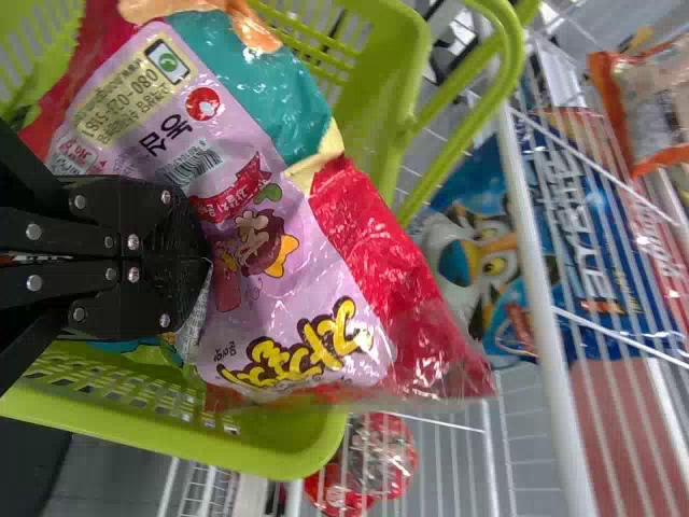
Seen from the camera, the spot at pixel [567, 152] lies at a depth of 43 centimeters.
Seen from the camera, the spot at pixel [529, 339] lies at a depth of 39 centimeters.
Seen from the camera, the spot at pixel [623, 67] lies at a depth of 42 centimeters.
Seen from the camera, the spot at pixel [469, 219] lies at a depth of 47 centimeters.
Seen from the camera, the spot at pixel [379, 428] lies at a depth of 52 centimeters.
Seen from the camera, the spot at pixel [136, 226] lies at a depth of 13 centimeters.
